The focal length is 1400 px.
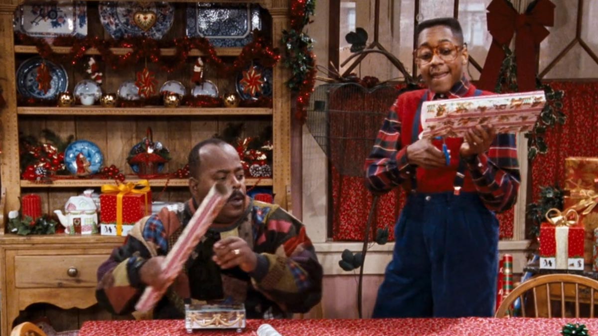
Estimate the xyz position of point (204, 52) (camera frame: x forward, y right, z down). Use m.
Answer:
(6.45, -0.44, -0.53)

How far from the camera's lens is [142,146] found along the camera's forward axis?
6812 millimetres

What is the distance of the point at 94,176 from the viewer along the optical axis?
668cm

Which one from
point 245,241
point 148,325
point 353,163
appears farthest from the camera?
point 353,163

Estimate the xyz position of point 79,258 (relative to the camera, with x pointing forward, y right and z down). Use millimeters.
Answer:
(6277, -987, 408)

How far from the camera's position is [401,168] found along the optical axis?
3994mm

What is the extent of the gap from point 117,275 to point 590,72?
12.9 feet

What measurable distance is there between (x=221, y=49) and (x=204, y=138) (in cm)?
67

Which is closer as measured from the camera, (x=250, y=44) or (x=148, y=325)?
(x=148, y=325)

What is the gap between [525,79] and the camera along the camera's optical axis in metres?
6.56

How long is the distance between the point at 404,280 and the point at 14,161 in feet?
9.29

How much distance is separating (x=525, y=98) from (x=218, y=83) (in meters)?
3.73

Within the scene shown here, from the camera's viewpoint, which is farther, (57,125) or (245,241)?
(57,125)

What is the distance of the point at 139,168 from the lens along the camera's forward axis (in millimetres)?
6762

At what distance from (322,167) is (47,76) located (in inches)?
56.8

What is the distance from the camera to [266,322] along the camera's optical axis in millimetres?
3371

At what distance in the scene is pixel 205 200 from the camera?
3158mm

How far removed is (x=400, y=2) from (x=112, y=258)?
3.41 m

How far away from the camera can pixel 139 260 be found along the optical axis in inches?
144

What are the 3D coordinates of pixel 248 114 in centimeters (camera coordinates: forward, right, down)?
(666, -24, -25)

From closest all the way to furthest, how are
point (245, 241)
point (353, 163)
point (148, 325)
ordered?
1. point (148, 325)
2. point (245, 241)
3. point (353, 163)

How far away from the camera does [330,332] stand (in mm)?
3293

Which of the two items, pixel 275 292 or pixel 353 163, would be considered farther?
pixel 353 163
